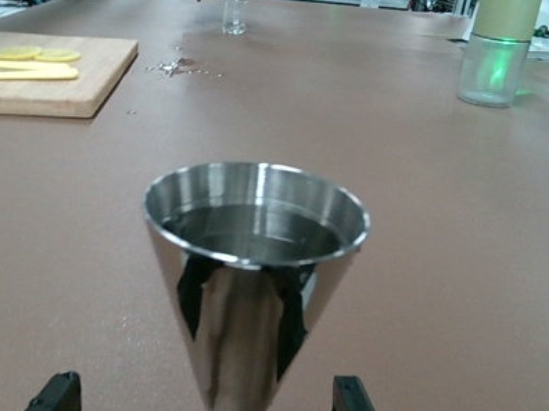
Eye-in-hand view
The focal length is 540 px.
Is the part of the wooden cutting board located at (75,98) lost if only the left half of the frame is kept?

no

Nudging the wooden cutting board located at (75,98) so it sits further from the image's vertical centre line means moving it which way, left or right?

left

